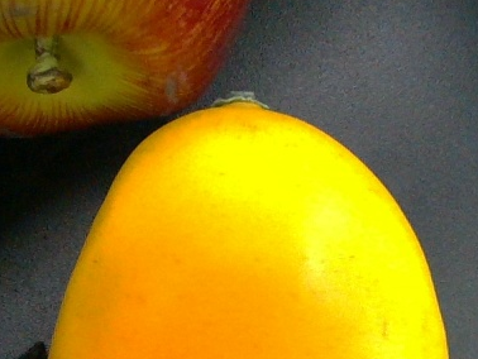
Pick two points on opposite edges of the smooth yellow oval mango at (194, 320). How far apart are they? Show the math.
Physical span ≈ 5.7 cm
Opposite edges: (58, 320), (441, 320)
Apparent span = 441 - 58 = 383 px
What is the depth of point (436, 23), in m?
0.129
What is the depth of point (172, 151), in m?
0.076
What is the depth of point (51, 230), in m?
0.113
